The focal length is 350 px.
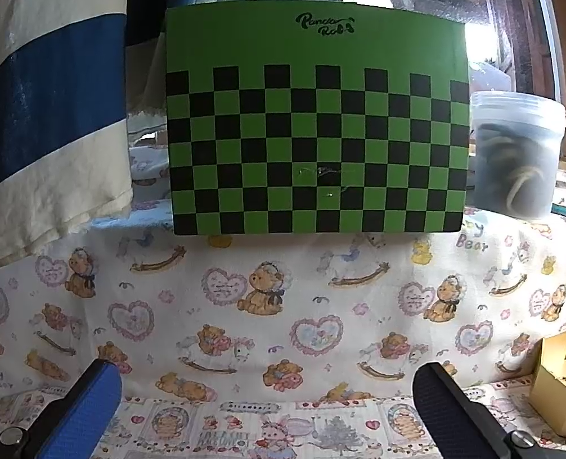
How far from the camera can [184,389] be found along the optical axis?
0.239 meters

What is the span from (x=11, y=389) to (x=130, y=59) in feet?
1.018

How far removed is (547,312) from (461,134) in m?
0.194

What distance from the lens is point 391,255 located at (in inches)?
8.59

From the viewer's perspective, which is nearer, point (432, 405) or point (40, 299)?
point (432, 405)

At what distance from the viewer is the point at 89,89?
151 mm

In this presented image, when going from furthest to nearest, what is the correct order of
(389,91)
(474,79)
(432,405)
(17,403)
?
1. (474,79)
2. (17,403)
3. (389,91)
4. (432,405)

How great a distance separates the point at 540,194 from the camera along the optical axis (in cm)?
23.2

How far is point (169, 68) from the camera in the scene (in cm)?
16.3

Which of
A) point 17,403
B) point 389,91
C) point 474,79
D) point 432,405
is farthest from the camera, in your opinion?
point 474,79

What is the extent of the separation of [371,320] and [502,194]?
0.154 metres

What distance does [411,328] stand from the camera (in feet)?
0.763

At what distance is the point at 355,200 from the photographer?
188 millimetres

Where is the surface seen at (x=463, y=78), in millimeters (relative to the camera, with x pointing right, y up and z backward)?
(106, 91, -170)

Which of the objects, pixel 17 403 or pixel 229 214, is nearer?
pixel 229 214

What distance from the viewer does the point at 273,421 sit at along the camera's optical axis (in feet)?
0.719

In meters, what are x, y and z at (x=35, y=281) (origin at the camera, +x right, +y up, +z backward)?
(-0.187, -0.035, -0.211)

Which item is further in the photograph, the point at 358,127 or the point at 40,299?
the point at 40,299

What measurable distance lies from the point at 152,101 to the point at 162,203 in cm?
8.9

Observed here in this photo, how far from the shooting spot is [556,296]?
237mm

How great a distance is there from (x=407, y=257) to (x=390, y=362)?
86 millimetres

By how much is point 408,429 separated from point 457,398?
17.4cm

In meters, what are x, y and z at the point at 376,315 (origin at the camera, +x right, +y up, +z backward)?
(0.066, -0.059, -0.231)
